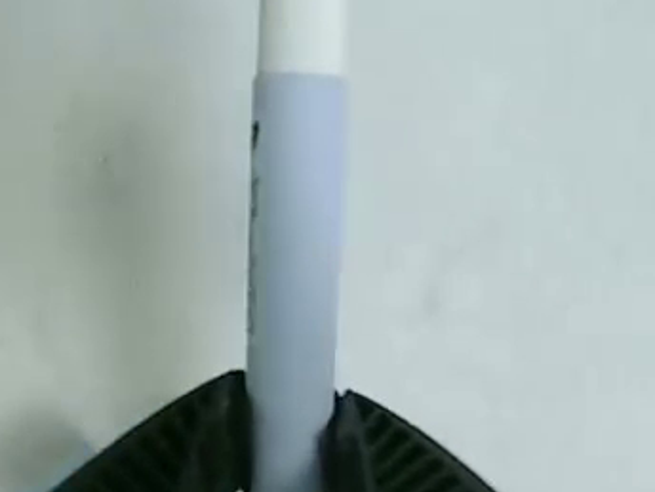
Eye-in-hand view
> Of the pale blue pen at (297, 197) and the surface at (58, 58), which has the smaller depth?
the pale blue pen at (297, 197)
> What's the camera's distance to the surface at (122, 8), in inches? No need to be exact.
6 inches
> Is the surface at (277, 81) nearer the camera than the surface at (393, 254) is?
yes
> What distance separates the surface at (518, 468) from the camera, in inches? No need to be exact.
7 inches
